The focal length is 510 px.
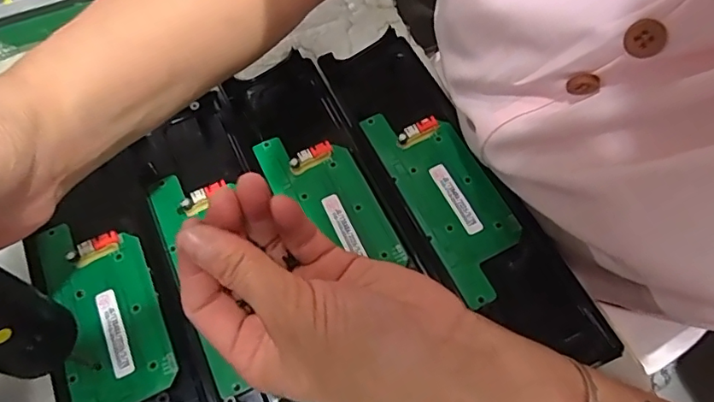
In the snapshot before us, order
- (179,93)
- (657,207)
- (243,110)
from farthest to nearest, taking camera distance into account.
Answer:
(243,110) > (179,93) > (657,207)

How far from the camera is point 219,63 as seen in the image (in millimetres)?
254

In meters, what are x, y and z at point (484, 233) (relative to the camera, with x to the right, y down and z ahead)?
(0.075, 0.019, 0.302)

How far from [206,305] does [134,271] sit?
0.104m

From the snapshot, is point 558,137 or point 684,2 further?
point 558,137

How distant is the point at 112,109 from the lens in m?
0.204

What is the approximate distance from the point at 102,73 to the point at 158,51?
0.030 metres

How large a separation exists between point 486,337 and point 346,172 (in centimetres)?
15.2

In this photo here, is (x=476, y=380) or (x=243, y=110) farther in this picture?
(x=243, y=110)

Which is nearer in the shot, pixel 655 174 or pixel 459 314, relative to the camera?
pixel 655 174

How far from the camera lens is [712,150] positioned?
0.490 feet

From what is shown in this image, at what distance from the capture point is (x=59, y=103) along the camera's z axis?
0.182 m

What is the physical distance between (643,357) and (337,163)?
11.29 inches

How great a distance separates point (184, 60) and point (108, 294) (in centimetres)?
14.2

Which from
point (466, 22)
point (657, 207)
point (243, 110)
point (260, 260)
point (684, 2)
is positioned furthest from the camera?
point (243, 110)

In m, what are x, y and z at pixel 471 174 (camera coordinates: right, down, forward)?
(0.071, -0.017, 0.317)

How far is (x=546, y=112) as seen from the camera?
0.667ft

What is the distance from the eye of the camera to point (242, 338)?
8.33 inches

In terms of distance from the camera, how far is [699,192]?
0.157m

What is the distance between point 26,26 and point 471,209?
36.8cm

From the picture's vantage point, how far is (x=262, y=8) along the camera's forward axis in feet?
0.869

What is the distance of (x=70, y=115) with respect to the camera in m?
0.185

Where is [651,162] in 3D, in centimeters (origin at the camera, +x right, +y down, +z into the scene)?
(9.6, -1.3, 16.7)
